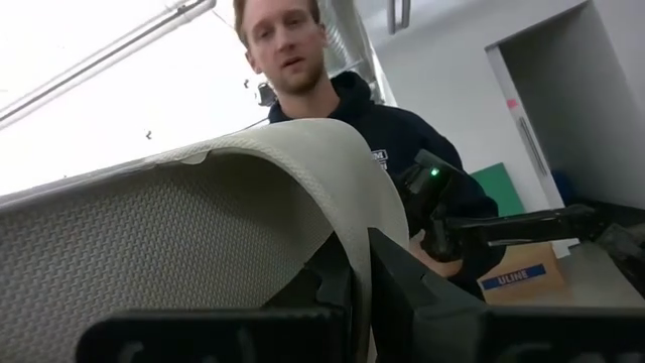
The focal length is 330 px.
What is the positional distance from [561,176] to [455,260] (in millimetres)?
4043

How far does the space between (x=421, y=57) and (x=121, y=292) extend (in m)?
3.356

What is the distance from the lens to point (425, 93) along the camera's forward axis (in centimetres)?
309.4

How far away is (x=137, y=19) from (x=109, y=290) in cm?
258.9

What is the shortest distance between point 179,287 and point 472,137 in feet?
10.914

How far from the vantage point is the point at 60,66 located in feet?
7.345

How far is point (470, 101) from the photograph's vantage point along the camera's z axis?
3.055 m

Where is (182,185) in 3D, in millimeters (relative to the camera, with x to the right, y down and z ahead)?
(-53, 0, 120)

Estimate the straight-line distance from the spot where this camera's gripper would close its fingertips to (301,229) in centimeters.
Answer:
4.9

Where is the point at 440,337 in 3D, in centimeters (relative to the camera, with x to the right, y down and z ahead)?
(1.7, 2.2, 4.6)

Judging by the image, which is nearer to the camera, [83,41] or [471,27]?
[83,41]

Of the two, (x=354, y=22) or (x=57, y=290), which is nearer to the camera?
(x=57, y=290)

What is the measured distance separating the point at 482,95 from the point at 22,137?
4.026 meters

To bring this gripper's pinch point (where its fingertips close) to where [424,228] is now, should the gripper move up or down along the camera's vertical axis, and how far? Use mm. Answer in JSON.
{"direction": "down", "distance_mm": 49}

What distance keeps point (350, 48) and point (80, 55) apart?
2.288 m

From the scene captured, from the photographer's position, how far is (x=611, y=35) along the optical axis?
2661 millimetres

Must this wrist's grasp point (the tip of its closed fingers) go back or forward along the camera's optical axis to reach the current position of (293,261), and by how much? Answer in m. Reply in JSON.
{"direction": "forward", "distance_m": 0.043}

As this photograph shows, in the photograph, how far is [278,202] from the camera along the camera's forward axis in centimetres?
14.7

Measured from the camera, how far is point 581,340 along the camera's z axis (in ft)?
0.116

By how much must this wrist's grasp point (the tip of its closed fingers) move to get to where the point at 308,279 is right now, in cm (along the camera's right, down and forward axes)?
(-1.4, 0.1, -4.1)

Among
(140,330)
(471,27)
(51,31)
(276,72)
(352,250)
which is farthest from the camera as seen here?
(471,27)

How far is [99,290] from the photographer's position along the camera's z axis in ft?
0.357

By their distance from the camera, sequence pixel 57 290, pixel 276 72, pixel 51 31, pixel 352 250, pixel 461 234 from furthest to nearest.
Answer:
pixel 51 31, pixel 276 72, pixel 461 234, pixel 57 290, pixel 352 250

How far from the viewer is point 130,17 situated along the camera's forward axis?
2110 millimetres

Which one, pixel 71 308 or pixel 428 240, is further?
pixel 428 240

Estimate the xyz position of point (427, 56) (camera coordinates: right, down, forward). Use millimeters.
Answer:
(966, -1205, 3067)

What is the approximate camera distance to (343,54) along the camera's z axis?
10.991ft
